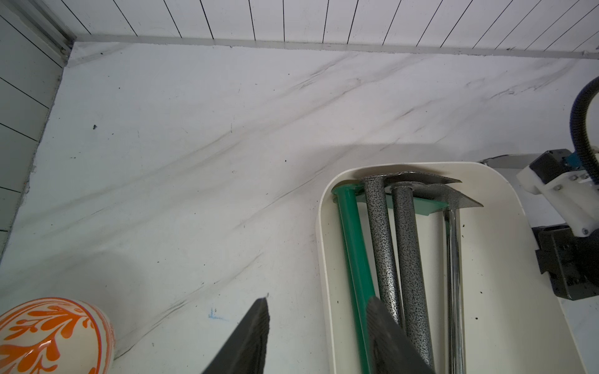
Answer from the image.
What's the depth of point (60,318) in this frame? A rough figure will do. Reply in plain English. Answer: It's roughly 19 cm from the lens.
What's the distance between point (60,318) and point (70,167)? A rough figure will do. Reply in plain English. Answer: Somewhere around 19 cm.
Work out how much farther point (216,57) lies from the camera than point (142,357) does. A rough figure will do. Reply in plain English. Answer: 13 cm more distance.
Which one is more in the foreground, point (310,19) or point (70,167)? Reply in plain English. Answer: Point (70,167) sits closer.
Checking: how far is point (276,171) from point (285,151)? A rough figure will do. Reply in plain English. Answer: My estimate is 3 cm.
